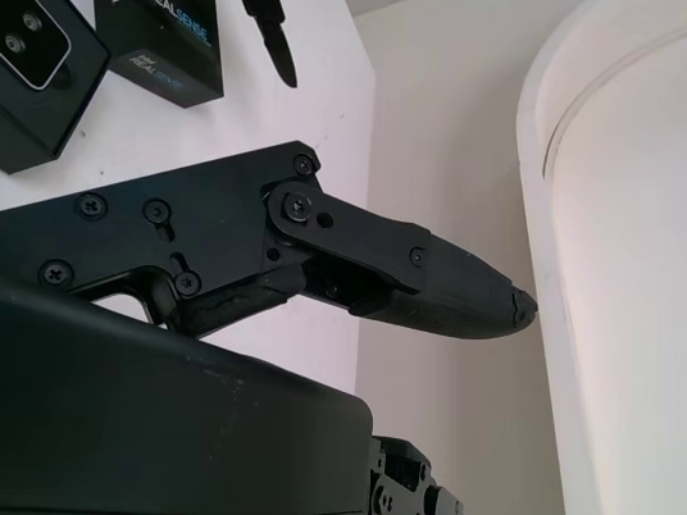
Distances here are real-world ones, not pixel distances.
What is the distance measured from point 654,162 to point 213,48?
84.9 centimetres

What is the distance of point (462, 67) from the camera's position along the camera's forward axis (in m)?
1.188

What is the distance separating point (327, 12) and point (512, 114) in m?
0.477

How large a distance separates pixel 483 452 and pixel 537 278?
12.01 inches

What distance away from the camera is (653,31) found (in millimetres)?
985

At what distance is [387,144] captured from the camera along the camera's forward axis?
1170mm

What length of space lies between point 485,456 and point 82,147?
0.759m

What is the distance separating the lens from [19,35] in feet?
0.778

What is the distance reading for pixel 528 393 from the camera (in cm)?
84.7

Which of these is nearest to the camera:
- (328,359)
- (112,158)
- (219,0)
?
(112,158)

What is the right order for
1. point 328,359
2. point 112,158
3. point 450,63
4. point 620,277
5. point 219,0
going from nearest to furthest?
point 112,158 → point 219,0 → point 328,359 → point 620,277 → point 450,63

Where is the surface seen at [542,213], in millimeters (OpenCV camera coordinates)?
(319, -70, 813)

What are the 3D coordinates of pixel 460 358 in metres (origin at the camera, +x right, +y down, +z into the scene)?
(0.212, 0.182, 0.910)

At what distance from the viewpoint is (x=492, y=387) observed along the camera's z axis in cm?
87.0

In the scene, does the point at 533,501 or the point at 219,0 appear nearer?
the point at 219,0

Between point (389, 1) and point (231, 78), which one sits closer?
point (231, 78)

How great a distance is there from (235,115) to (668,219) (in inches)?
30.25

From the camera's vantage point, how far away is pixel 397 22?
4.355ft

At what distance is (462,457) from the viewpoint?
83.1cm

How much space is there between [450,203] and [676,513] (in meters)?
0.643

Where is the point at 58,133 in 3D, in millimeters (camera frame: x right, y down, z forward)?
(-145, -63, 254)

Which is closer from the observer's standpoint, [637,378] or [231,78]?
[231,78]

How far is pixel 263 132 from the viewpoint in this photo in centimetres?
55.8
